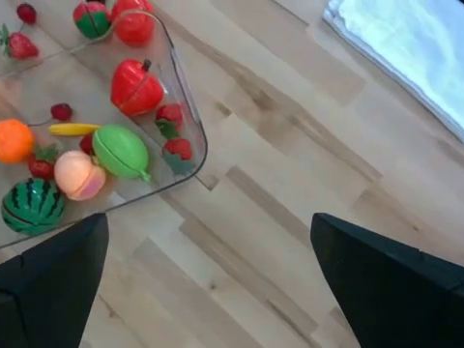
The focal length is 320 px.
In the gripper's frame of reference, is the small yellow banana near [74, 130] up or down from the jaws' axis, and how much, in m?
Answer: 0.022 m down
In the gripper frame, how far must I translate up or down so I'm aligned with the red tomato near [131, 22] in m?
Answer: 0.091 m up
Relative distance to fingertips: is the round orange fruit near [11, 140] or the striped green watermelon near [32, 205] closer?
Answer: the striped green watermelon
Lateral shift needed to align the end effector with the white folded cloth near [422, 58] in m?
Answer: 0.256 m to the right
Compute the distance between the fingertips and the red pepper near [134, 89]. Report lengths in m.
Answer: 0.260 m
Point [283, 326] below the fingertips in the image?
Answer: yes
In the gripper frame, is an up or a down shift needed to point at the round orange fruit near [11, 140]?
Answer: down
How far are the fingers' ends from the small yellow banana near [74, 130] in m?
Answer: 0.287 m
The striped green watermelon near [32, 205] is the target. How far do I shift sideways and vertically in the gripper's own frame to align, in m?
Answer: 0.172 m to the left, 0.089 m down
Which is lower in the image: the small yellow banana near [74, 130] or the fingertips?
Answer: the fingertips
